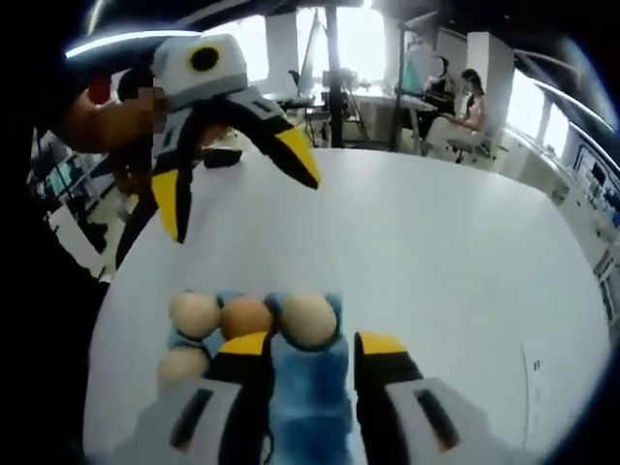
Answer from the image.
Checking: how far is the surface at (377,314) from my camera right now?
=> 0.171m
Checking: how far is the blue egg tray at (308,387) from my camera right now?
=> 0.109m
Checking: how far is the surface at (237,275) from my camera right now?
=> 0.207m
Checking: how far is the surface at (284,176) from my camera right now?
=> 0.352m
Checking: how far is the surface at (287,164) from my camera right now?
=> 0.137m
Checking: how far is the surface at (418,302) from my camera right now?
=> 0.175m
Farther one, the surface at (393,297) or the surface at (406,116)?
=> The surface at (406,116)
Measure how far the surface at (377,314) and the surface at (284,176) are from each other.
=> 0.278m
